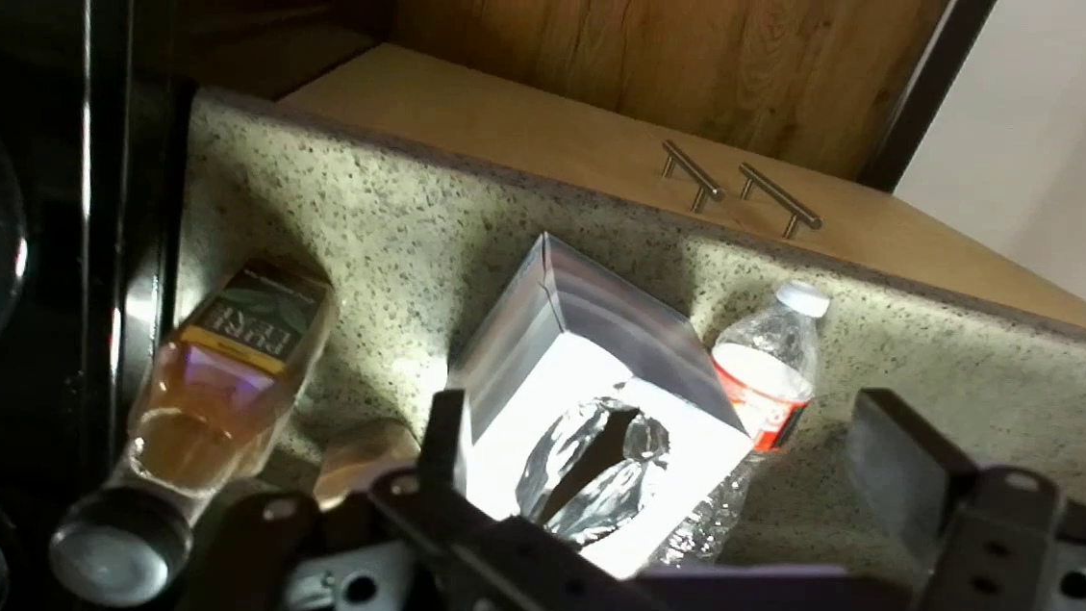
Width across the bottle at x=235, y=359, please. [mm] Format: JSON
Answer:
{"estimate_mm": 58}
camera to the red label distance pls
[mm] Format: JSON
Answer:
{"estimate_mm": 405}
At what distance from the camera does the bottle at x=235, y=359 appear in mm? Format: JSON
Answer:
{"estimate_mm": 311}
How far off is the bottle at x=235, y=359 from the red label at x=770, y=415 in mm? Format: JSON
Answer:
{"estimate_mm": 285}
